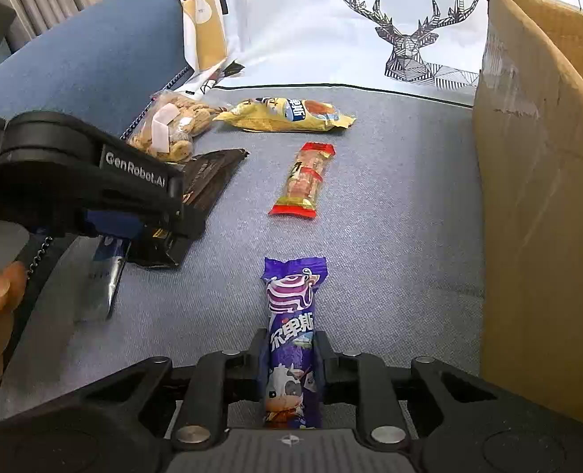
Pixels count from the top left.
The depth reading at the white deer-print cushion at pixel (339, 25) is 37 centimeters.
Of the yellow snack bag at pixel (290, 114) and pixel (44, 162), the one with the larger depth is the yellow snack bag at pixel (290, 114).
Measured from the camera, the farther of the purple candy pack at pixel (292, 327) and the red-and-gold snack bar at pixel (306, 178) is the red-and-gold snack bar.
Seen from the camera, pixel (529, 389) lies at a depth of 8 centimeters.
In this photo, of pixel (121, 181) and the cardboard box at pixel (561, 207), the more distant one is pixel (121, 181).
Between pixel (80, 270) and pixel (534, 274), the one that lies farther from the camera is pixel (80, 270).
